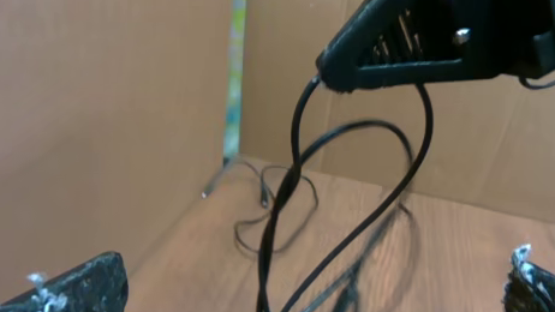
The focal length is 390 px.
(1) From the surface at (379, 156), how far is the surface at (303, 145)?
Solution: approximately 18.3 centimeters
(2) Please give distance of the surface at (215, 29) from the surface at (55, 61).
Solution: approximately 36.2 centimeters
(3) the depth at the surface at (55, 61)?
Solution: approximately 42.8 centimeters
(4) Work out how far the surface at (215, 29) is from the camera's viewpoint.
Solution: approximately 74.2 centimeters
